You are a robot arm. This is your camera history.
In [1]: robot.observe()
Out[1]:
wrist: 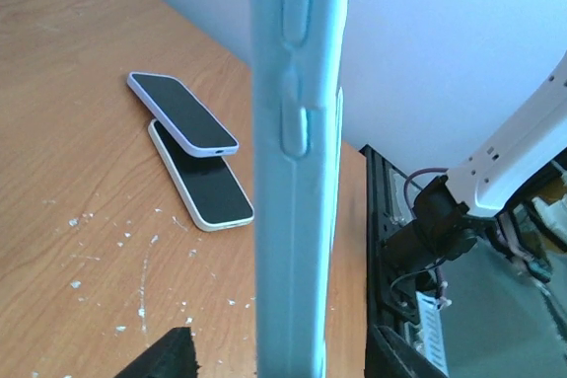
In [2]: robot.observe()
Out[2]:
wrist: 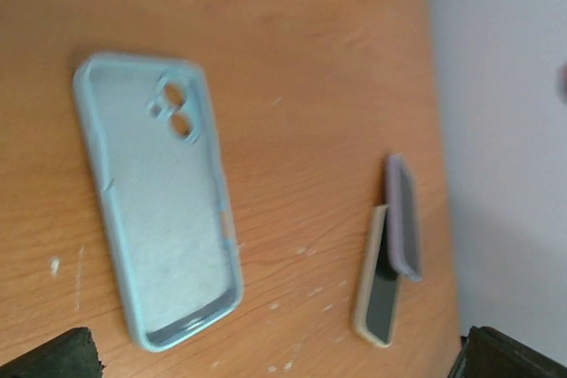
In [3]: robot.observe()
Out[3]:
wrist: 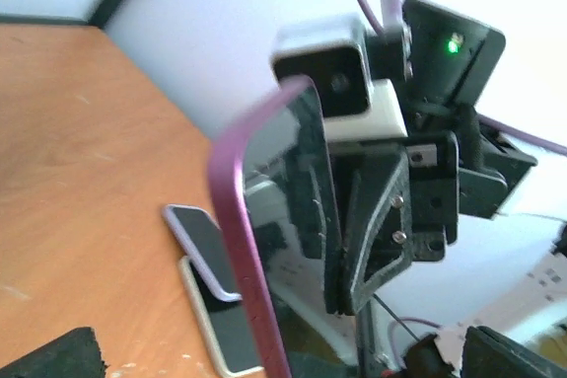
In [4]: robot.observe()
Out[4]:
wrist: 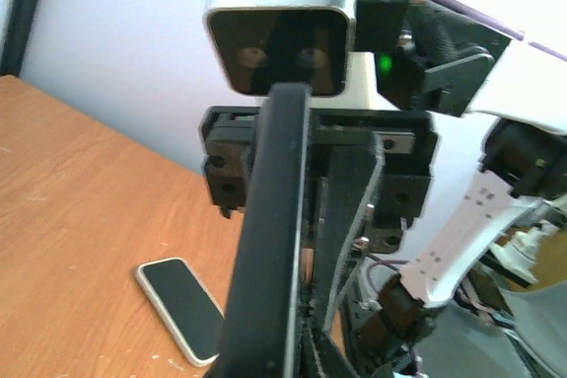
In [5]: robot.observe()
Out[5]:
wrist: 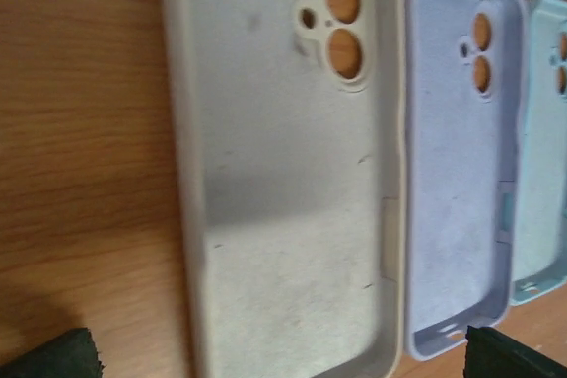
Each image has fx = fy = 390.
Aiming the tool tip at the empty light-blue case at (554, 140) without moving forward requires fifteen centimetres to the right and two centimetres up.
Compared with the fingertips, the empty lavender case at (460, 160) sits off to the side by eight centimetres to the right.
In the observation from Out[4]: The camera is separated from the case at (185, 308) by forty-eight centimetres.
